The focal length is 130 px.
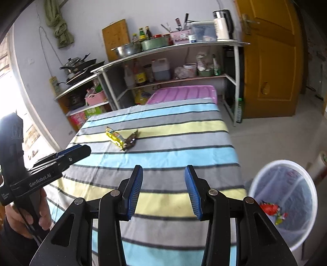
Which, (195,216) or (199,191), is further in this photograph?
(195,216)

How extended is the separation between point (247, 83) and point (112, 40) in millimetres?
1353

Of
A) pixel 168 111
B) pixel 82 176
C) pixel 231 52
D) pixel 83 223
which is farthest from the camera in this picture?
pixel 231 52

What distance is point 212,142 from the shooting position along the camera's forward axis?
0.277 metres

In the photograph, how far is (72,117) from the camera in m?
1.177

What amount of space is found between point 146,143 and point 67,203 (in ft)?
0.912

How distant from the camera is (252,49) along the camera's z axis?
606 mm

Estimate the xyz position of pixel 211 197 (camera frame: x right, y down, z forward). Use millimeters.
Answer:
(32, 39, 71)

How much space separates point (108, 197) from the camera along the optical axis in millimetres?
70

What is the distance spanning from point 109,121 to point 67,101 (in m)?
1.112

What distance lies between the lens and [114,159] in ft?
1.022

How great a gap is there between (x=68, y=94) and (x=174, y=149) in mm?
1424

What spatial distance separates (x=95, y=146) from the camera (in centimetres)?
37.4

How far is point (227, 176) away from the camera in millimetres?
205

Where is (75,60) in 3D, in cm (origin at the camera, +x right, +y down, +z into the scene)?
(-97.7, -85.5, 95.3)

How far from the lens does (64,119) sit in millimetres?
1106

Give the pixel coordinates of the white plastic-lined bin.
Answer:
[286, 184]

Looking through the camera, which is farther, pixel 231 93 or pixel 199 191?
pixel 231 93
